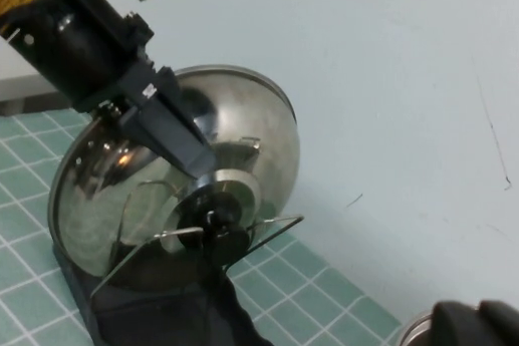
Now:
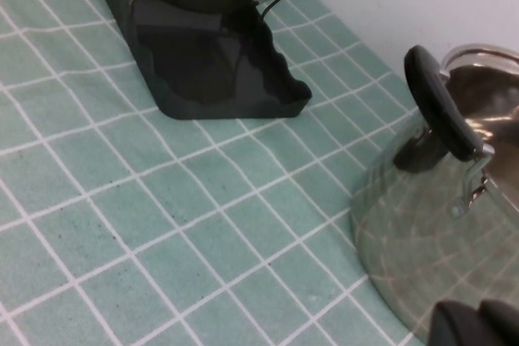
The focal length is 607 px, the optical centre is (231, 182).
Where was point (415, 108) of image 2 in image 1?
[390, 334]
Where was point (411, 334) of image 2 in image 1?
out of view
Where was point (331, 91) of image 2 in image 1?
[303, 334]
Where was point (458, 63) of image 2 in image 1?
[414, 333]
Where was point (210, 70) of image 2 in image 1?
out of view
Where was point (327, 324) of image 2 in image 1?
out of view
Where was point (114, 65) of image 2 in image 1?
out of view
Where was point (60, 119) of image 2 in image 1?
out of view
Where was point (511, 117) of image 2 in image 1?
out of view
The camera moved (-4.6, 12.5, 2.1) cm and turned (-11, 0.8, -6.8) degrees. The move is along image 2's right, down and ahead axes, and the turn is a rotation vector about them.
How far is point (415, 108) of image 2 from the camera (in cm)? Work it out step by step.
In image 1: (390, 334)
Lens distortion: small
With the camera's turn undone = (390, 334) rotated by (11, -0.8, 6.8) degrees = (365, 231)
Parallax in y = 231 - 108 = 123 px
Pixels from centre = 231 - 182 = 49 px
Depth = (focal length × move down - pixels from centre × move ahead) / parallax = (607 × 12.5 - 49 × 2.1) / 123 = (7587.5 - 102.9) / 123 = 7484.6 / 123 = 60.9 cm
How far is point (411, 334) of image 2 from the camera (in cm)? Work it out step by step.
In image 1: out of view, so can't triangulate
Depth by eye ≈ 42.9 cm
